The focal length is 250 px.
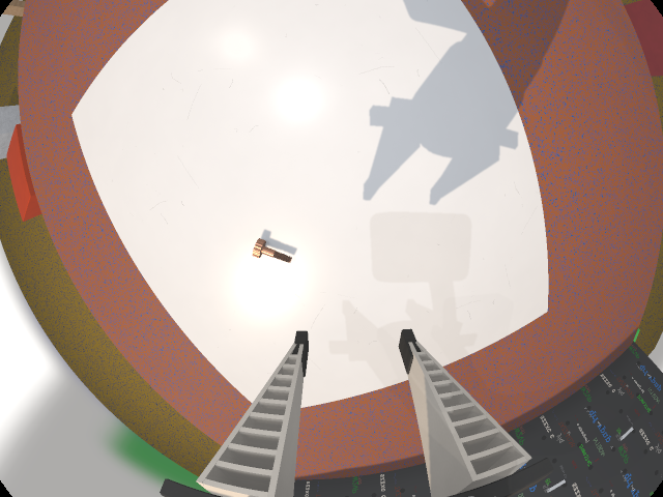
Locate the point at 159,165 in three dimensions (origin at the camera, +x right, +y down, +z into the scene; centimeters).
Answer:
(-14.6, -7.1, 17.1)

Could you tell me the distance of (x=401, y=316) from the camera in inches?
8.29

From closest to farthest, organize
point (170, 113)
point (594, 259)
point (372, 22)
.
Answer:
point (372, 22)
point (170, 113)
point (594, 259)

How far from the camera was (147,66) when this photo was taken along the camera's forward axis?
137 millimetres

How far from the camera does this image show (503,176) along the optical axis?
0.160 meters

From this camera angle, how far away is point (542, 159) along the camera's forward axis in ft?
0.500

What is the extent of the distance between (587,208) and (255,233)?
0.327 metres

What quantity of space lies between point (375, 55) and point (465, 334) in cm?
25.6

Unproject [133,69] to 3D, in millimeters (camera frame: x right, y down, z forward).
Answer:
(-180, -163, 136)

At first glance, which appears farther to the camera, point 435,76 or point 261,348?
point 261,348

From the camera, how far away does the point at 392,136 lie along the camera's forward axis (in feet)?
0.517

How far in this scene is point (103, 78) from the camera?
0.135m

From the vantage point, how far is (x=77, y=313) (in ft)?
4.620

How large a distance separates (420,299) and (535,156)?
162mm

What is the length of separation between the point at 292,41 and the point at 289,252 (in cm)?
16.0

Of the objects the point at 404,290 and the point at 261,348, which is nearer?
the point at 404,290

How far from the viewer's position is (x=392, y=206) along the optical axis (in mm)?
176
